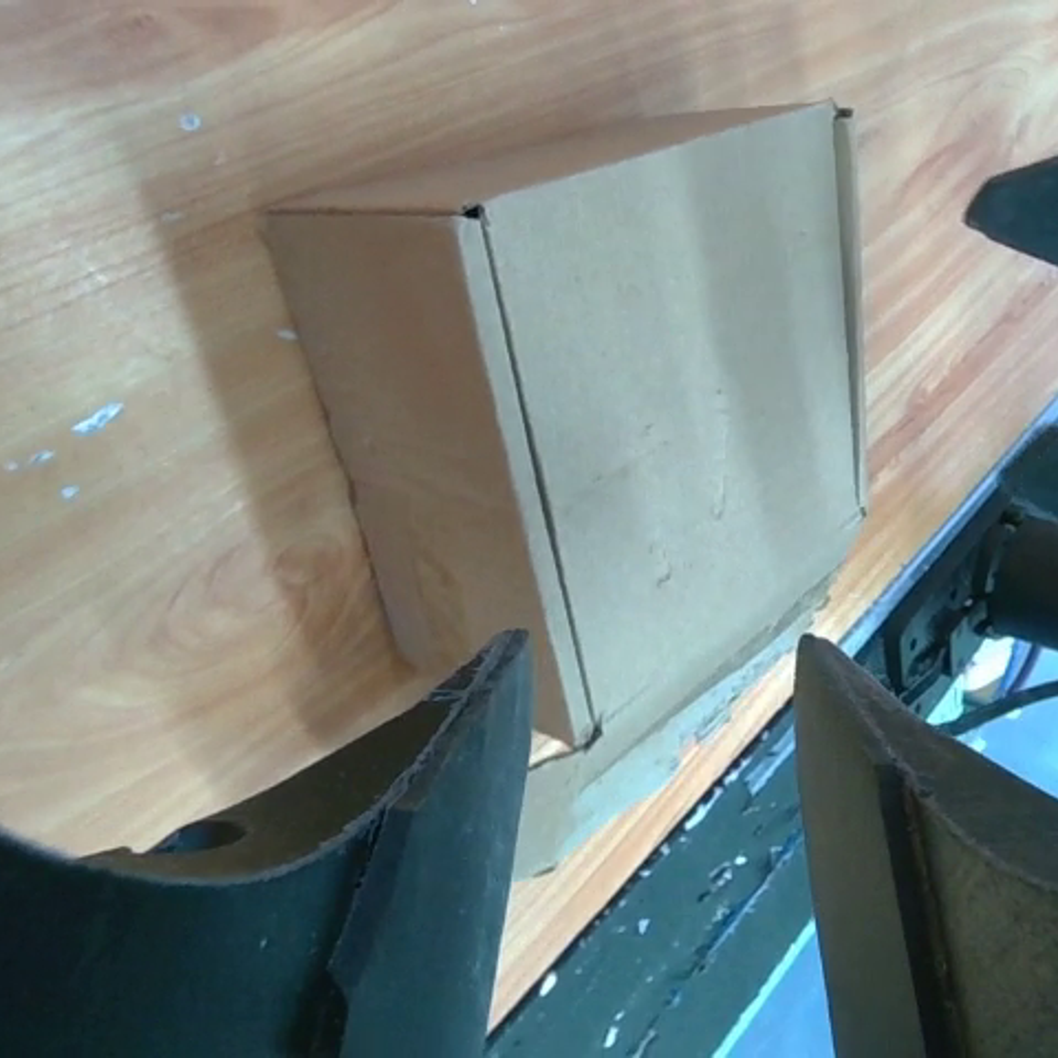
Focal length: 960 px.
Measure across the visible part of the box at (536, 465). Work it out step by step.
Real size: about 12.1 cm
Endpoints: (355, 507), (860, 391)
Size in pixels = sqrt((860 - 355)^2 + (507 - 391)^2) = 518 px
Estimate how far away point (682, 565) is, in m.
0.198
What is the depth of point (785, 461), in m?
0.220
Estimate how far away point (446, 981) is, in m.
0.091
